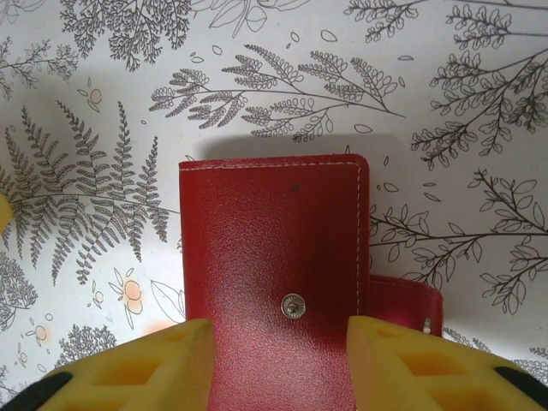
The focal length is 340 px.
Estimate how far from the lens the card holder at (x=274, y=231) is. Measure in centimetres. A rough figure will do. Tell me briefly.
I'd say 11 cm.
How far into the scene is the spot at pixel (x=253, y=217), counting from the camera, in centimetres? A rough figure will do. Tell me briefly.
Depth: 11 cm.
Does the spot at pixel (x=52, y=295) or the spot at pixel (x=293, y=199) sit farther from the camera? Tell me briefly.
the spot at pixel (x=52, y=295)
what depth is the spot at pixel (x=338, y=245) at
Measure in centimetres. A rough figure will do. Tell me briefly.
About 11 cm from the camera.
What's the distance from my viewpoint to the spot at pixel (x=402, y=148), in centimetres? A rough figure will do. Tell me briefly.
It's 12 cm away.
